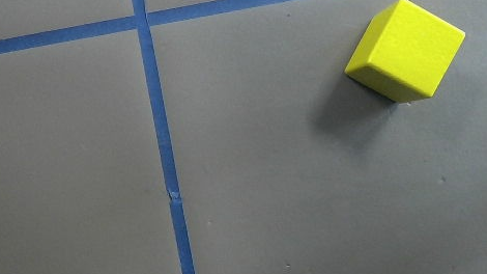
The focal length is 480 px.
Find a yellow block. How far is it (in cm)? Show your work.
Position in the image: (407, 48)
Edge pixels: (366, 31), (443, 74)
Size in the image = sqrt((443 - 366)**2 + (74 - 31)**2) = 88 px
True size ~ 6.1 cm
Distance = focal length * true size / size in the image = 480 * 6.1 / 88 = 33.3 cm
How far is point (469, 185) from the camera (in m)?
0.37
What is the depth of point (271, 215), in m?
0.37
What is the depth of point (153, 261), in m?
0.37
